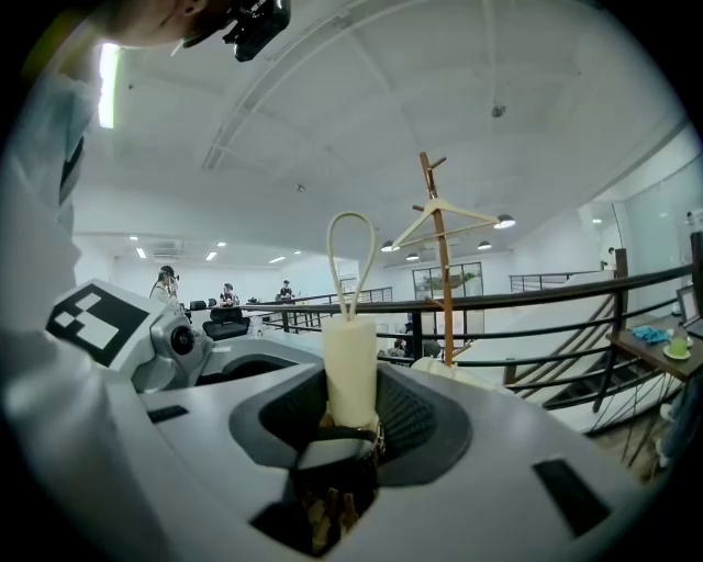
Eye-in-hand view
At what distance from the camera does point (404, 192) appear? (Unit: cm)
It's roughly 359.6 cm from the lens.
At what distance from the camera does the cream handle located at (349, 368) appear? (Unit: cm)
It's roughly 8.6 cm from the lens.
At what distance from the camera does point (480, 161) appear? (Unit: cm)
It's roughly 244.2 cm from the lens.
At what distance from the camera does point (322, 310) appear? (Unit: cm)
It's roughly 138.3 cm from the lens.
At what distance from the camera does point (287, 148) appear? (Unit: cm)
It's roughly 220.2 cm from the lens.
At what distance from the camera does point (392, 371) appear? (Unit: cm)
It's roughly 8.9 cm from the lens.
